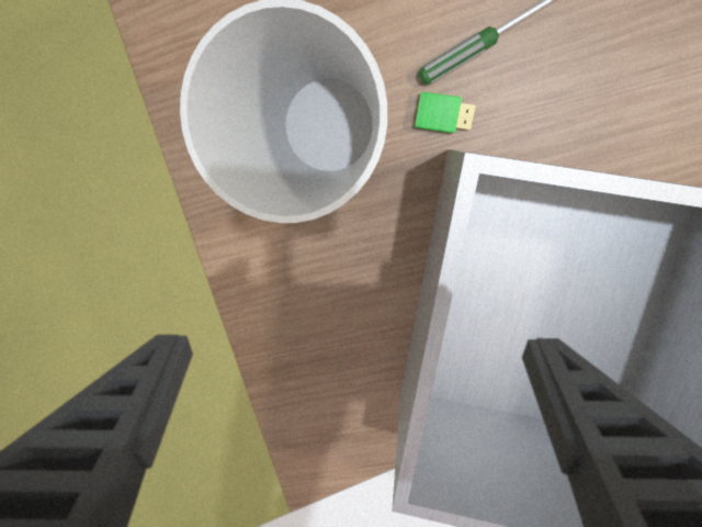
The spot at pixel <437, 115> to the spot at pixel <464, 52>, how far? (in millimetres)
37 mm
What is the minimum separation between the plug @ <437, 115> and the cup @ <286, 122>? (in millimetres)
22 mm
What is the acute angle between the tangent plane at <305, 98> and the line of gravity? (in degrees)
90 degrees
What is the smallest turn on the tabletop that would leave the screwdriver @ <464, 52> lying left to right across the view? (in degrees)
30 degrees
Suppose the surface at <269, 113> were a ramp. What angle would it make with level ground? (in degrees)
83 degrees
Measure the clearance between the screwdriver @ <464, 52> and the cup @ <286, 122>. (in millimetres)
30 mm
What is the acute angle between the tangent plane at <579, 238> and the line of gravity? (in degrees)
90 degrees
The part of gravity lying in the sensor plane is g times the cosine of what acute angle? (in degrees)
73 degrees
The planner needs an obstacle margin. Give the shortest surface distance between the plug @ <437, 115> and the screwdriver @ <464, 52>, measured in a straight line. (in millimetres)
5 mm
